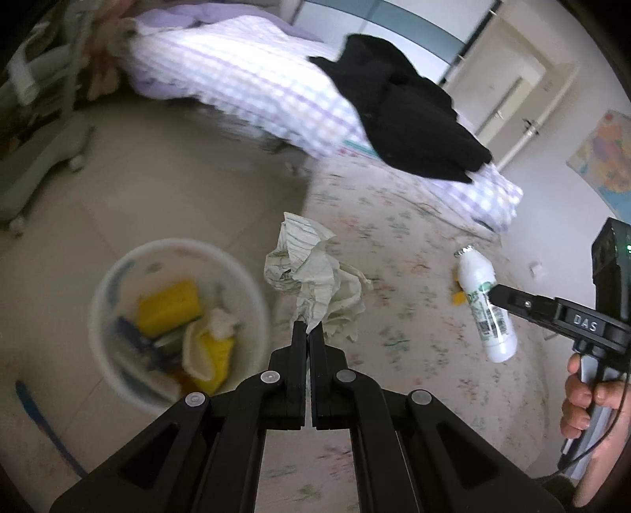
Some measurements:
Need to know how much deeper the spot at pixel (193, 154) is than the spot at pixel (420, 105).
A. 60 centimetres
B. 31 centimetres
B. 31 centimetres
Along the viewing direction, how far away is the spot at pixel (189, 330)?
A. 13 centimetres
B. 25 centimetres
B. 25 centimetres
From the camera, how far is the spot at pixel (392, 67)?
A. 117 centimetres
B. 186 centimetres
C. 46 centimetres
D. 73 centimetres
C. 46 centimetres
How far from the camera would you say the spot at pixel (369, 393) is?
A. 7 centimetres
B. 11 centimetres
A. 7 centimetres
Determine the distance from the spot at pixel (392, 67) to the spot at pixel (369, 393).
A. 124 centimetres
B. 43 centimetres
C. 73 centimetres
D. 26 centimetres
C. 73 centimetres
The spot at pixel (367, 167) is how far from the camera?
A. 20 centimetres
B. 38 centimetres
B. 38 centimetres
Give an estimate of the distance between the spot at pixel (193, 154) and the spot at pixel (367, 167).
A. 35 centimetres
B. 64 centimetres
B. 64 centimetres
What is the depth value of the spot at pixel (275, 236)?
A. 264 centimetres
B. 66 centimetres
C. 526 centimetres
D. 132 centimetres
B. 66 centimetres
